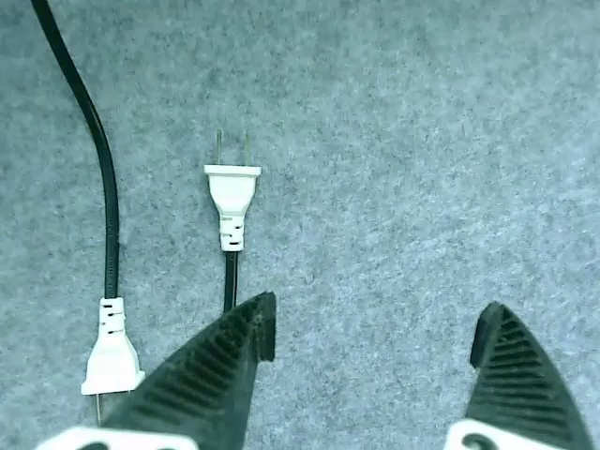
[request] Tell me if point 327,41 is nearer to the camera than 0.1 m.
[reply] Nope
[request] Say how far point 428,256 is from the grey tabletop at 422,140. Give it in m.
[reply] 0.056
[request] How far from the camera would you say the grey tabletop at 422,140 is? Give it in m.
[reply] 0.203
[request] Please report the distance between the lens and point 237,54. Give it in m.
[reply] 0.192
